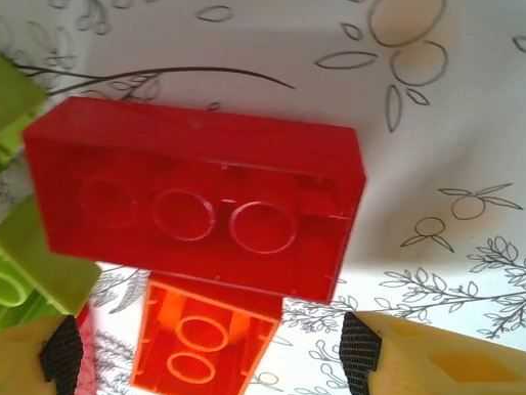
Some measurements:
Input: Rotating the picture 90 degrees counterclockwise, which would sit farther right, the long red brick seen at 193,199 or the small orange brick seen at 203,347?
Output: The small orange brick
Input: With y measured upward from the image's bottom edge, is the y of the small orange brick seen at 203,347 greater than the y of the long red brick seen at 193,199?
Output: No
